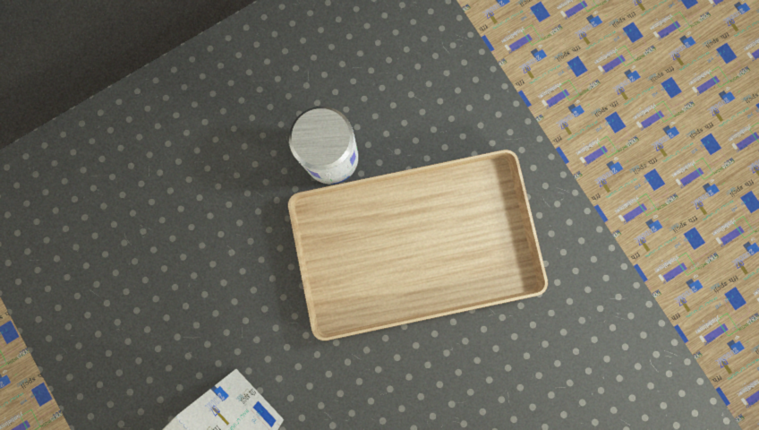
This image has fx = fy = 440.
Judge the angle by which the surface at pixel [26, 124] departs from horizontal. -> About 90 deg.
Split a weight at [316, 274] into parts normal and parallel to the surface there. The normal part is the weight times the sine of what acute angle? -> About 90 deg.
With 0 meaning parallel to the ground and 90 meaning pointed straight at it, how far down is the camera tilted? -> About 85 deg.
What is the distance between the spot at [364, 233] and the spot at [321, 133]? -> About 16 cm.
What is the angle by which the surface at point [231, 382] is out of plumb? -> About 0 deg.
